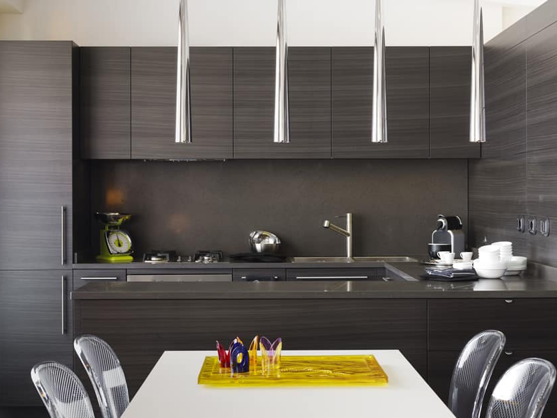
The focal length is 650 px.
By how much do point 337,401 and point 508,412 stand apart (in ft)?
1.69

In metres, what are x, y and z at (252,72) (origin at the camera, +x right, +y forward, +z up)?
(-0.20, 4.98, 1.05)

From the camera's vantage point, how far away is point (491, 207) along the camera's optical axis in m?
4.83

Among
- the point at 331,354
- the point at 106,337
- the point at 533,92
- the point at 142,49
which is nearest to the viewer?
the point at 331,354

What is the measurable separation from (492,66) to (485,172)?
2.63 feet

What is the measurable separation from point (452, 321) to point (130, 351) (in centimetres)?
158

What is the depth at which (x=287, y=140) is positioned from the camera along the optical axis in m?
2.47

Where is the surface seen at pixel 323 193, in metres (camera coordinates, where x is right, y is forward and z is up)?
(0.37, 5.44, 0.13)

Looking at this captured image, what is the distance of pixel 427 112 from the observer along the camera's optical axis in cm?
502

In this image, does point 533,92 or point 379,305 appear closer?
point 379,305

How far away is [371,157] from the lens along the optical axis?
502 cm

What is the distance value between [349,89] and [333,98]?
0.49ft

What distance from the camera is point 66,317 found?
4680 millimetres

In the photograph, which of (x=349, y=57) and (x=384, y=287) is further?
(x=349, y=57)

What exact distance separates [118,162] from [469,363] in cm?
371

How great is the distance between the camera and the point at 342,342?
3.22 meters

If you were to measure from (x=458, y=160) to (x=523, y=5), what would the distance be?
132 centimetres

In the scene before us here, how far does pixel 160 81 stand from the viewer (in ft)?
16.3

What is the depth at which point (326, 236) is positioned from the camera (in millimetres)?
5438

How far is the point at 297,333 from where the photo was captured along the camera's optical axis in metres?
3.20

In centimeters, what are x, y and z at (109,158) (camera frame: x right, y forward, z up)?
(-128, 495, 38)

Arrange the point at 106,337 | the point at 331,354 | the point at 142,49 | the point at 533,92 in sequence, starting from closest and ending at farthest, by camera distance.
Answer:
the point at 331,354, the point at 106,337, the point at 533,92, the point at 142,49

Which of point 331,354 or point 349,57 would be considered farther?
point 349,57
